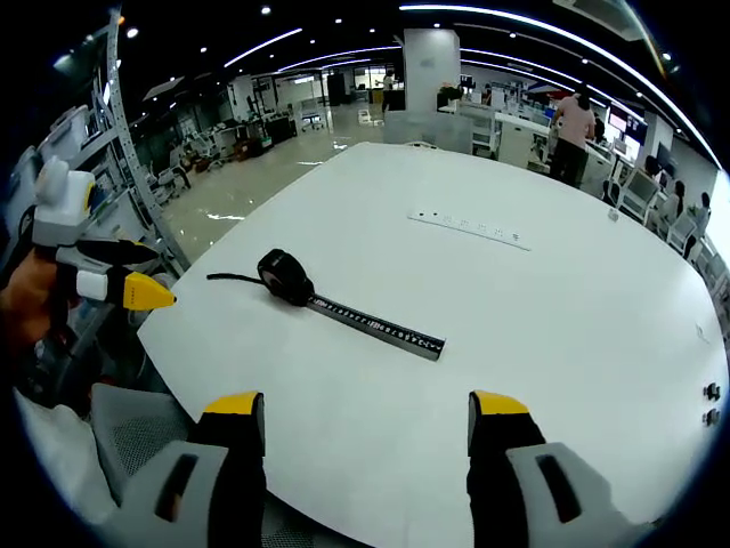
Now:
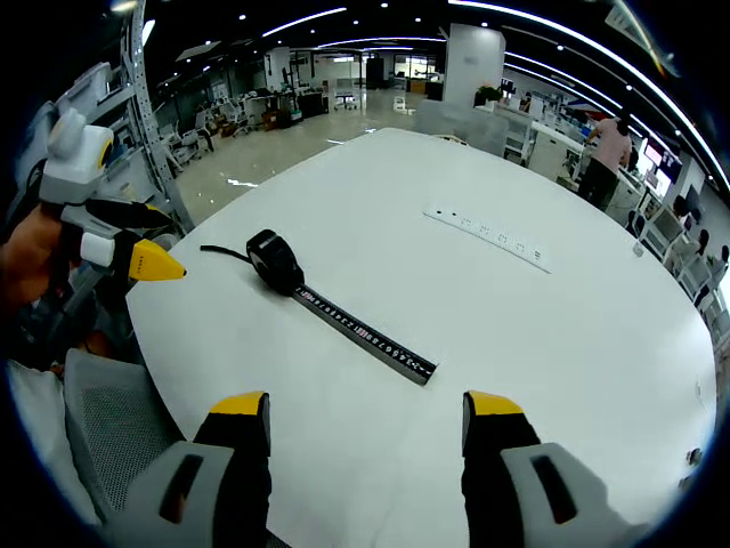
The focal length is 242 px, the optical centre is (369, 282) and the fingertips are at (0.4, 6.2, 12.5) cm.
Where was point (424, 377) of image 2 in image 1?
[436, 352]
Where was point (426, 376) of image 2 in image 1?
[437, 351]
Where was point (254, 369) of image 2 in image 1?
[272, 377]
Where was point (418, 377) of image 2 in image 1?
[430, 353]
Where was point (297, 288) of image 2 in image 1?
[309, 297]
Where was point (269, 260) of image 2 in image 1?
[282, 276]
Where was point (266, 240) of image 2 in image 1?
[276, 258]
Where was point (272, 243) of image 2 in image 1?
[282, 260]
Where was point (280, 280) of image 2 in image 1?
[293, 293]
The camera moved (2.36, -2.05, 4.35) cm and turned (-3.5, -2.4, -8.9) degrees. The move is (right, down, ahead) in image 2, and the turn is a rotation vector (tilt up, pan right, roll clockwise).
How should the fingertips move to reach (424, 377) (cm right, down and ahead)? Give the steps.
In image 1: (436, 352)
Lens distortion: small
With the camera's turn undone = (436, 352) rotated by (3.5, 2.4, 8.9) degrees = (435, 347)
Disparity in y = 347 - 377 = -30 px
Pixels from centre = 347 - 282 = 65 px
Depth = (focal length × move down - pixels from centre × move ahead) / disparity = (242 × (-2.05) - 65 × 4.35) / (-30) = (-496.1 - 282.75) / (-30) = -778.85 / (-30) = 26.0 cm
Right of the camera ≈ 6.4 cm
Down from the camera ≈ 10.9 cm
Offset = (right, down, depth) - fingertips = (6.4, 10.9, 26.0) - (0.4, 6.2, 12.5) = (6.0, 4.7, 13.5) cm
Between the fingers? no
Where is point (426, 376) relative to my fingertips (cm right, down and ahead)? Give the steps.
In image 1: (437, 351)
Lens distortion: small
With the camera's turn undone = (437, 351) rotated by (3.5, 2.4, 8.9) degrees = (436, 346)
Disparity in y = 346 - 376 = -30 px
Pixels from centre = 346 - 282 = 64 px
Depth = (focal length × move down - pixels from centre × move ahead) / disparity = (242 × (-2.05) - 64 × 4.35) / (-30) = (-496.1 - 278.4) / (-30) = -774.5 / (-30) = 25.8 cm
Right of the camera ≈ 6.5 cm
Down from the camera ≈ 10.7 cm
Offset = (right, down, depth) - fingertips = (6.5, 10.7, 25.8) - (0.4, 6.2, 12.5) = (6.1, 4.5, 13.3) cm
Between the fingers? no
